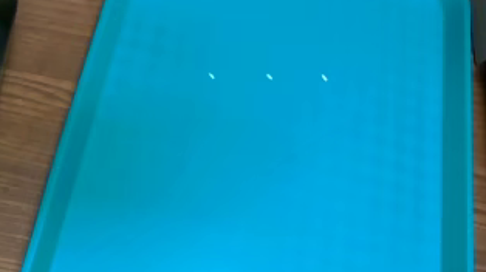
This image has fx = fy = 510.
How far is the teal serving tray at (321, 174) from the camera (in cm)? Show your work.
Physical size ≈ 29.9 cm
Endpoints: (69, 120), (470, 206)
Size in the image = √((470 - 69)² + (206 - 120)²) = 410 px
Distance = focal length · physical size / size in the image = 510 · 29.9 / 410 = 37.2 cm
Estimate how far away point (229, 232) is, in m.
0.346
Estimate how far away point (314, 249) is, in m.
0.354
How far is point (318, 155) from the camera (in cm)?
37.8
